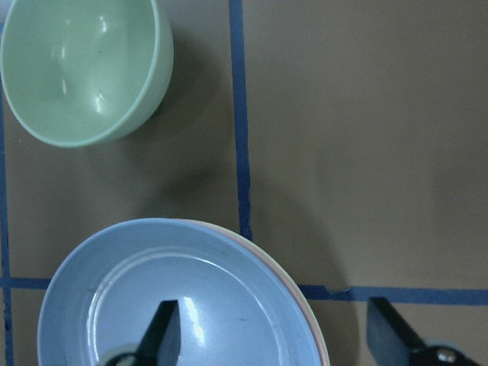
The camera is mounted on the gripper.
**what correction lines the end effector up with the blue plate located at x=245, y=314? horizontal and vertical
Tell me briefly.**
0 inches to the left and 2 inches down.

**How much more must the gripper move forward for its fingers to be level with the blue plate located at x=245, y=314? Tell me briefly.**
3 inches along the approach axis.

